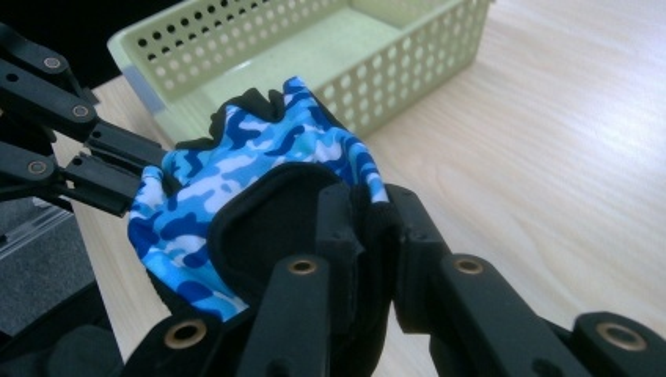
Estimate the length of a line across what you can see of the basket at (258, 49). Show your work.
Physical size ≈ 29.7 cm
Opposite edges: (121, 70), (461, 70)
Apparent size = 461 - 121 = 340 px
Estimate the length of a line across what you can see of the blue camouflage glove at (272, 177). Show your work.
Physical size ≈ 6.8 cm
Opposite edges: (151, 270), (338, 127)
Apparent size = √((338 - 151)² + (270 - 127)²) = 235 px
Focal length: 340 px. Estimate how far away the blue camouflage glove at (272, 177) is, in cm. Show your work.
Distance = focal length × physical size / apparent size = 340 × 6.8 / 235 = 9.8 cm
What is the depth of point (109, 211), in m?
0.136
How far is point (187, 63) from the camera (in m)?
0.360
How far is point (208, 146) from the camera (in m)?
0.120
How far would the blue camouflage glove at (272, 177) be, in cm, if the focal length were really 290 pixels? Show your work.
Distance = focal length × physical size / apparent size = 290 × 6.8 / 235 = 8.4 cm
